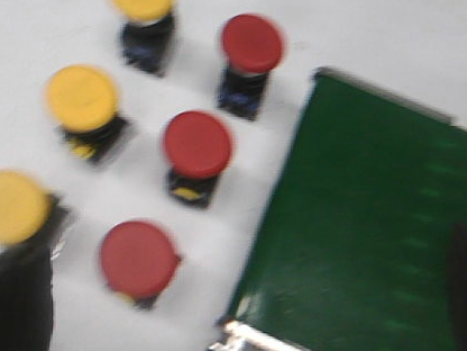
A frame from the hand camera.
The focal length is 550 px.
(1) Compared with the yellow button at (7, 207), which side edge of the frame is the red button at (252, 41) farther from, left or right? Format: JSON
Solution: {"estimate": "left"}
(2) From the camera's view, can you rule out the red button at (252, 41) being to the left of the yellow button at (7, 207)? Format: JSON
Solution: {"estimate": "yes"}
